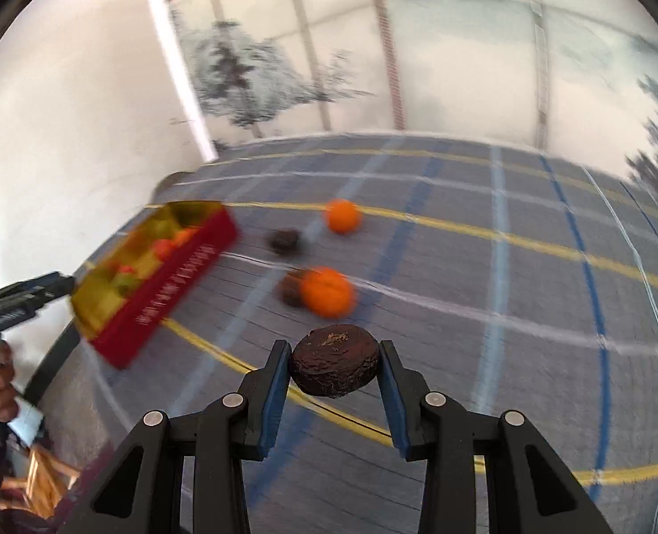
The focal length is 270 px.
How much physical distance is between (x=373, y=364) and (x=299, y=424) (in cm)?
9.1

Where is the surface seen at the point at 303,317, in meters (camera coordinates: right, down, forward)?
(-0.021, 0.042, 0.224)

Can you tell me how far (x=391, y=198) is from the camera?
0.339 meters

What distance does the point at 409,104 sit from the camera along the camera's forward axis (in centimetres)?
78.9

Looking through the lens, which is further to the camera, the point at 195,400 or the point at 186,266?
the point at 186,266

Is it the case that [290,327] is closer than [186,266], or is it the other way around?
[290,327]

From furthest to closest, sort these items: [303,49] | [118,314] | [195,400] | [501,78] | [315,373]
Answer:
[303,49] > [501,78] > [118,314] > [195,400] > [315,373]

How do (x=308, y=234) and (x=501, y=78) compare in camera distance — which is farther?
(x=501, y=78)

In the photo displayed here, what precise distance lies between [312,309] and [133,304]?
0.184 meters

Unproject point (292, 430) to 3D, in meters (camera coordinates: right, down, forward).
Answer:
(-0.024, 0.105, 0.153)

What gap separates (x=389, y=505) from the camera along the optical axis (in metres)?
0.106

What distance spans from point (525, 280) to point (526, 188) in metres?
0.200

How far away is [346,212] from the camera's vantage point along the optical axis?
0.943 ft

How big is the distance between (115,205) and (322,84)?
55.74 inches

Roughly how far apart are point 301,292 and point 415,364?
0.346 feet

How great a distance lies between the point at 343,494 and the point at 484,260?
22.4cm

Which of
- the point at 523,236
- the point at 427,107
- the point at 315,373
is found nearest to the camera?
the point at 315,373

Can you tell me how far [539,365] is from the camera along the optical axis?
0.142m

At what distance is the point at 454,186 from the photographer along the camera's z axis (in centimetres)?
33.6

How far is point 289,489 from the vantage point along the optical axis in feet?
0.401

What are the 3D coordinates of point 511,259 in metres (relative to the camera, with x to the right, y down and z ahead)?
(0.175, -0.009, 0.220)

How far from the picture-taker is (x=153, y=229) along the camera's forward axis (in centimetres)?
37.9

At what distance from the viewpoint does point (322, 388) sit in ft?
0.322
